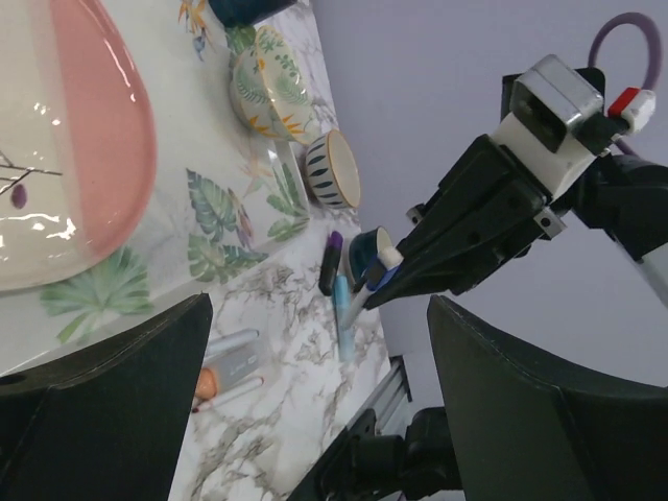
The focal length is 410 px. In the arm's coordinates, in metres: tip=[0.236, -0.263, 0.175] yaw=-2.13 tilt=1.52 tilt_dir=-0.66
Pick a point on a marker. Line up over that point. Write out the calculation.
Marker: at (335, 242)
Where the gripper would land: (45, 364)
Offset right in the picture ~ 0.310 m
Offset up in the picture ~ 0.270 m
Picture right, in the arm's axes = (cos(yaw), sin(yaw)) = (cos(-2.13), sin(-2.13)) = (-0.531, -0.848)
Picture up, in the arm's axes = (-sin(yaw), cos(yaw)) = (0.848, -0.531)
Move = offset right * picture right + offset up * picture up = 0.310 * (-0.531, -0.848) + 0.270 * (0.848, -0.531) = (0.064, -0.406) m
Target = tip + move = (0.236, -0.263) + (0.064, -0.406) = (0.300, -0.669) m
Distance to move = sqrt(0.064**2 + (-0.406)**2) = 0.411 m
Lined up to begin with (within 0.02 m)? 0.411 >= 0.02, so no
